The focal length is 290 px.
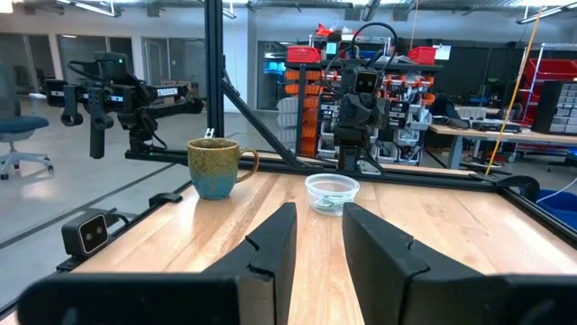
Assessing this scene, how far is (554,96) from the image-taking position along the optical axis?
204.7 centimetres

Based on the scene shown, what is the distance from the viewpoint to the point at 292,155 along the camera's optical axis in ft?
2.481

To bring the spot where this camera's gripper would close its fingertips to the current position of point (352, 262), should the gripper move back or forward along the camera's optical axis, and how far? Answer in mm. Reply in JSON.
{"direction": "back", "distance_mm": 17}

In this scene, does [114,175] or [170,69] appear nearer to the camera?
[114,175]

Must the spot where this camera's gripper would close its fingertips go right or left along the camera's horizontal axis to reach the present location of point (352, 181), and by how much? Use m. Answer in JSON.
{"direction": "right", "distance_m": 0.113}

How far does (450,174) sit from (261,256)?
803 mm

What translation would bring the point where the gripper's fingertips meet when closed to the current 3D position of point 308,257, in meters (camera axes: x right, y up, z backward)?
(0.017, -0.116, -0.304)

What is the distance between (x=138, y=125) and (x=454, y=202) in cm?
81.7

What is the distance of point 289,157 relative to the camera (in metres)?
0.752

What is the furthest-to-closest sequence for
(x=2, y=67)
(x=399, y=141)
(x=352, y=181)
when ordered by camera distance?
(x=2, y=67) → (x=399, y=141) → (x=352, y=181)

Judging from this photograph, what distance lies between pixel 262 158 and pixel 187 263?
1.485ft

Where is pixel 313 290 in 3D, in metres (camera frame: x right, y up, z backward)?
(0.029, -0.153, -0.350)

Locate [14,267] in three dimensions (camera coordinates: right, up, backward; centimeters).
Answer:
(-146.9, -55.8, -154.1)

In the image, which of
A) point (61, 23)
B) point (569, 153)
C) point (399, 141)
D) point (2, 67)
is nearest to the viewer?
point (399, 141)

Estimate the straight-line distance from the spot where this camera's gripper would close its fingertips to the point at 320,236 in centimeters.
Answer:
37.7

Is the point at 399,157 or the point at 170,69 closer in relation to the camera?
the point at 399,157

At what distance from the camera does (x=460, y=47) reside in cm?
358.7

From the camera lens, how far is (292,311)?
318 mm

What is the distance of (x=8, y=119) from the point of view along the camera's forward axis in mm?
2548

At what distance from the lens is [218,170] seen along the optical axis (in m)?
0.550

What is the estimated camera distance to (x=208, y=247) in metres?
0.426

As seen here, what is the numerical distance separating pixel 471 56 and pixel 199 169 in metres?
4.121

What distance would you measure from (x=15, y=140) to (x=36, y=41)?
3.151m

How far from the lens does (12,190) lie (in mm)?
2404

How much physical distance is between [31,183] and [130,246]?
9.883ft

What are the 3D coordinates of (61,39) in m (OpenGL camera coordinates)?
(-3.743, 2.034, -4.722)
